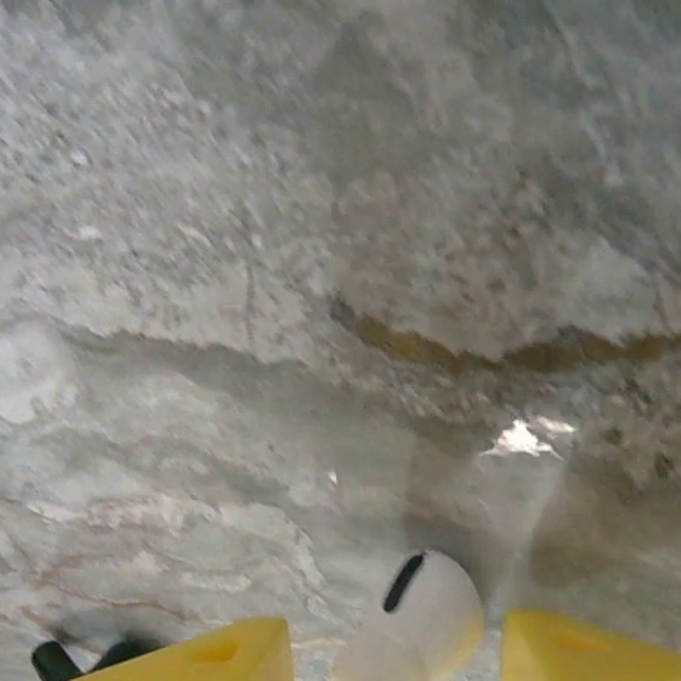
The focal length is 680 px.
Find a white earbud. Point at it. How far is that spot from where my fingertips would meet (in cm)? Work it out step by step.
Where the fingertips would meet: pixel (396, 646), depth ≈ 9.3 cm
White earbud: pixel (424, 631), depth ≈ 8.9 cm
Forward = object depth − fingertip depth = 8.9 − 9.3 = -0.4 cm
Right of the fingertips ≈ 0.4 cm
Down from the fingertips ≈ -0.3 cm
Distance = √(forward² + right² + down²) = √((-0.4)² + 0.4² + (-0.3)²) = 0.6 cm
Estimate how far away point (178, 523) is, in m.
0.109
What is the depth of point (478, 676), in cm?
10.6
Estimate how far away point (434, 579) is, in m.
0.092
